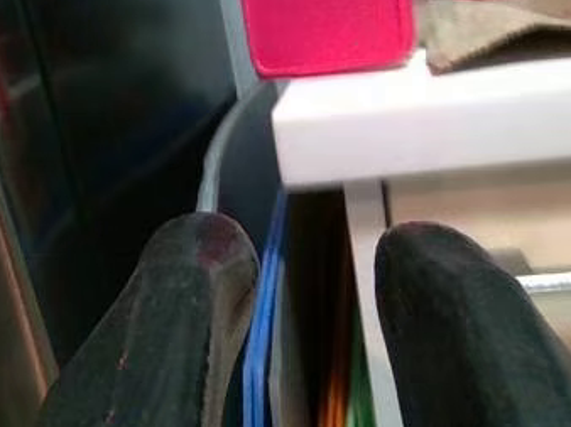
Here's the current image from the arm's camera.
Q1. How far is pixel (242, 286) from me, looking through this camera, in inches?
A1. 3.7 in

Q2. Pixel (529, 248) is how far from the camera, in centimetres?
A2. 33.3 cm

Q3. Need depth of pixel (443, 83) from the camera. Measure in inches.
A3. 12.4 in

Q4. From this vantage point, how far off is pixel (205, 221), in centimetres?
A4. 9.5 cm

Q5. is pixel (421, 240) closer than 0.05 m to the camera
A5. no

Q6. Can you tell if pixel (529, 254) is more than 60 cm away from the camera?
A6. no

